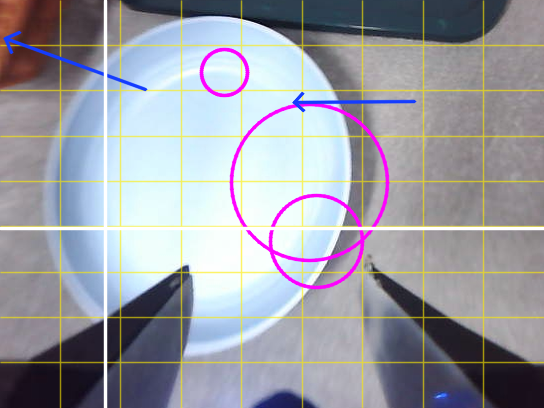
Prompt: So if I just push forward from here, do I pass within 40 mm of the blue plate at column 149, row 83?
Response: No

